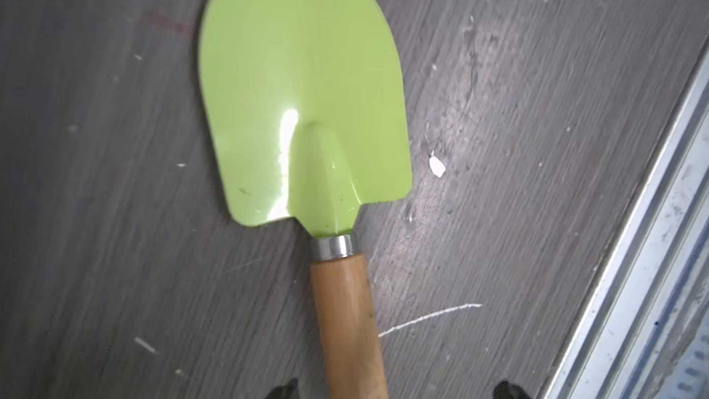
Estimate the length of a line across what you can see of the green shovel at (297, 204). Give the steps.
Physical size: about 6.7 cm
Opposite edges: (234, 218), (411, 181)
Size in pixels = sqrt((411 - 234)^2 + (218 - 181)^2) = 181 px
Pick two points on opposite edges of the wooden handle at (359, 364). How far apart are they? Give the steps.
Physical size: about 2.2 cm
Opposite edges: (326, 370), (382, 361)
Size in pixels = sqrt((382 - 326)^2 + (370 - 361)^2) = 57 px
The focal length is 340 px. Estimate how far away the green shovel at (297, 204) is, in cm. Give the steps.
Depth = focal length * physical size / size in pixels = 340 * 6.7 / 181 = 12.6 cm
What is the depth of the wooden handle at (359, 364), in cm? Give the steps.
Depth = focal length * physical size / size in pixels = 340 * 2.2 / 57 = 13.1 cm
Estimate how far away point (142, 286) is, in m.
0.127
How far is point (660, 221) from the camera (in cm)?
19.5
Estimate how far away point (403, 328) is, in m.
0.161
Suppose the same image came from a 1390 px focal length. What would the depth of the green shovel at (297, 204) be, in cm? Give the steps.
Depth = focal length * physical size / size in pixels = 1390 * 6.7 / 181 = 51.5 cm
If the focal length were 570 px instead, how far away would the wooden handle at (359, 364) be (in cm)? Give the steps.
Depth = focal length * physical size / size in pixels = 570 * 2.2 / 57 = 22.0 cm
